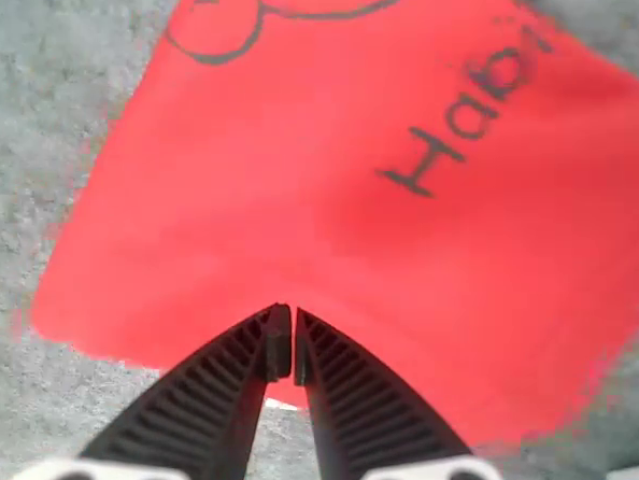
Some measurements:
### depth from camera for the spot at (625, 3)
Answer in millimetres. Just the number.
134

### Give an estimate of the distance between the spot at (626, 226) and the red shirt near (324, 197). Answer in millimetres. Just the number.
100

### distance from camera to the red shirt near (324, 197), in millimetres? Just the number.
153

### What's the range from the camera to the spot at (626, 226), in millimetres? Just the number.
160

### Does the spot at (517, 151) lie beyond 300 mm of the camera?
no

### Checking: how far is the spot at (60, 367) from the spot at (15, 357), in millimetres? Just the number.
18

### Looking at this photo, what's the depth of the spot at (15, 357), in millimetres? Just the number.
194

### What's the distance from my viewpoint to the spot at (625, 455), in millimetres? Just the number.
205

